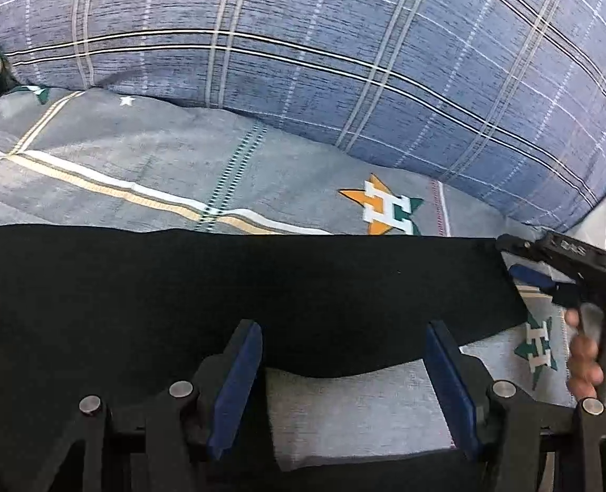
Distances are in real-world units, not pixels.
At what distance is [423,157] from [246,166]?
221 mm

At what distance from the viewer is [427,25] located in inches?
9.72

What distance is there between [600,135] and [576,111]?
89mm

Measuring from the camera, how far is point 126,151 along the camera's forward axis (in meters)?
0.24

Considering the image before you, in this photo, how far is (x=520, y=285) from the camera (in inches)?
13.59

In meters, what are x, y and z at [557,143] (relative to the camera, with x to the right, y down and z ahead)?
(0.352, -0.146, 0.335)

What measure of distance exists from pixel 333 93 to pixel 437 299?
22.6 cm

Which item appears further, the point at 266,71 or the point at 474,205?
the point at 474,205

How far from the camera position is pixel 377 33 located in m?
0.26

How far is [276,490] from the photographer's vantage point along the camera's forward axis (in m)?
0.16

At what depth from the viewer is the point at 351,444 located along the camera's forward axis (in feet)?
0.66

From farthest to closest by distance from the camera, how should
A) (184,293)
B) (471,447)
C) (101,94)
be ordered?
(101,94)
(184,293)
(471,447)

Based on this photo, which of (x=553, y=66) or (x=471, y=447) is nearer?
(x=471, y=447)

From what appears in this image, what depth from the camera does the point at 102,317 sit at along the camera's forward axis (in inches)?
6.70

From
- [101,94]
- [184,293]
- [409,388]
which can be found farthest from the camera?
[101,94]

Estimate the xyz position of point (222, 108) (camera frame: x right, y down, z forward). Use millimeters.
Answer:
(-88, -143, 314)

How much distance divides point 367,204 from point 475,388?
260 mm

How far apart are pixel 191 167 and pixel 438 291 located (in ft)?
0.81

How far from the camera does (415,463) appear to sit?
195 millimetres

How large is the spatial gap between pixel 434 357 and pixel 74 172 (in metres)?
0.29

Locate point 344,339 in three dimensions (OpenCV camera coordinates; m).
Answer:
(0.030, 0.069, 0.230)

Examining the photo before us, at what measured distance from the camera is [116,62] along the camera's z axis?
25.2 centimetres
